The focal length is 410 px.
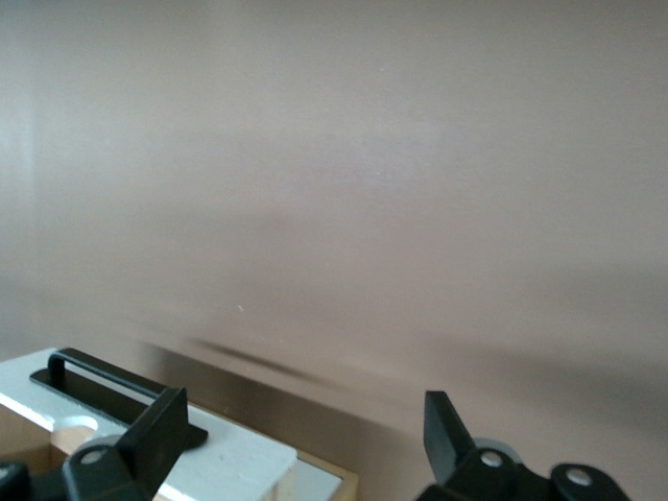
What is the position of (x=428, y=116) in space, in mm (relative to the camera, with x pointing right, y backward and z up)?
(78, -342, 115)

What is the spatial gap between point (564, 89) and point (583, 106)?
1.9 cm

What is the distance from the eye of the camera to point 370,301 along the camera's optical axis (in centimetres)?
38.7

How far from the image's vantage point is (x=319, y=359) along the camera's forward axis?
420 millimetres

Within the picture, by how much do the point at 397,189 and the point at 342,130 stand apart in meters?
0.08

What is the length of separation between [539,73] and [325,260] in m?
0.24

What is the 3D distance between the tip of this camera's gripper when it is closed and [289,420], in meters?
0.31

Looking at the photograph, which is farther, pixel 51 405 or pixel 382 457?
pixel 382 457

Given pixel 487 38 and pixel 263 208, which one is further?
pixel 263 208

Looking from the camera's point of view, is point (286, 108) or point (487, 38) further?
point (286, 108)

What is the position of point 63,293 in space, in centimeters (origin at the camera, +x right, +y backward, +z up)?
(-42.2, -61.8, -6.4)

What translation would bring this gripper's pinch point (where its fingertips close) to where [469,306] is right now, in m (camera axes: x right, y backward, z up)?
(0.124, -0.182, 0.013)

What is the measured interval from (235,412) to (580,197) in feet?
1.40

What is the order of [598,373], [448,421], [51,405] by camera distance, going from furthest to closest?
[51,405] > [598,373] > [448,421]

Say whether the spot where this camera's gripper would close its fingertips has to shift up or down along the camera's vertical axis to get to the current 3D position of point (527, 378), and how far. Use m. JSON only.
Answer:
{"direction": "down", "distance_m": 0.045}

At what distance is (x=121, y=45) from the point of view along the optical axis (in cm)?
50.0

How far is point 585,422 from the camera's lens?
317 mm

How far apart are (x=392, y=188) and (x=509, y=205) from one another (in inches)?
3.90

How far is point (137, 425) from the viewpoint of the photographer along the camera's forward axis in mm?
122

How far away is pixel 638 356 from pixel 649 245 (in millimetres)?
82

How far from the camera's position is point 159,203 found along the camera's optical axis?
0.50 m

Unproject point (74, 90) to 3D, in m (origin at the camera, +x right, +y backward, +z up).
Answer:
(-0.361, -0.551, 0.223)

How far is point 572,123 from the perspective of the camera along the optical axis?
0.972 feet

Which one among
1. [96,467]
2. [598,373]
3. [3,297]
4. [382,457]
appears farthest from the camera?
[3,297]

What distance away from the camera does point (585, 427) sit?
0.32 m

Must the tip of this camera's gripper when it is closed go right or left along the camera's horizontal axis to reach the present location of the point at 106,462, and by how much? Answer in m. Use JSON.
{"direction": "left", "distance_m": 0.049}

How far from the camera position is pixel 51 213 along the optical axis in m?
0.61
